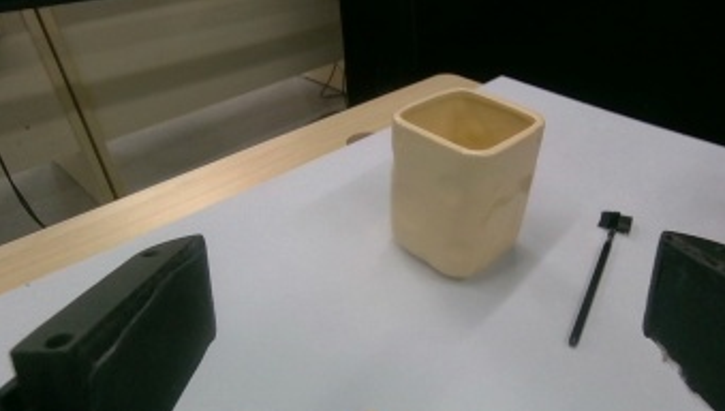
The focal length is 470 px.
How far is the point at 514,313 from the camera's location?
0.31 metres

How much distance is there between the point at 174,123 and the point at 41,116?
0.37 m

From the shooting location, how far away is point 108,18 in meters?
1.27

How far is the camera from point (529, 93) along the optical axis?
0.62m

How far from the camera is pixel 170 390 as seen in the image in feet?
0.24

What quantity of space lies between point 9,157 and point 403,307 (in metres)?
1.32

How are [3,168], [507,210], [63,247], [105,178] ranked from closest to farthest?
[507,210], [63,247], [3,168], [105,178]

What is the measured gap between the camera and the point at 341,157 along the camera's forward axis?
48.4 cm

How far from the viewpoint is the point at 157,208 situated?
0.45 metres

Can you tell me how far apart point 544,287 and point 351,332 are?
14.4cm

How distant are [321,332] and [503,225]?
147mm

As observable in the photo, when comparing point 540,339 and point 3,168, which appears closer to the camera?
point 540,339

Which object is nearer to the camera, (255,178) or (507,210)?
(507,210)

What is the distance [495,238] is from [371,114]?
1.092 feet

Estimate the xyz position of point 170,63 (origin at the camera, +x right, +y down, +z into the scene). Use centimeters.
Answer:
(-57.4, -42.4, 142.4)

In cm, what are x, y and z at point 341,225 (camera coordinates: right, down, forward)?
(-1.7, 1.7, 39.2)

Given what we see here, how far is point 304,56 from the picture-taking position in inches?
68.96

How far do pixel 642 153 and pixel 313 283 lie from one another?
38.4cm

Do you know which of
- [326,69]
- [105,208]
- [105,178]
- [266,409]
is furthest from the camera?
[326,69]

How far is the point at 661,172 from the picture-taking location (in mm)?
453

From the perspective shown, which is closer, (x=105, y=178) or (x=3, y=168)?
(x=3, y=168)

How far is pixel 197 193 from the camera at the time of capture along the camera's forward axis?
47.3cm

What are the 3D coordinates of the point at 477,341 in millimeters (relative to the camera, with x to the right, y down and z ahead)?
(75, 88, 294)
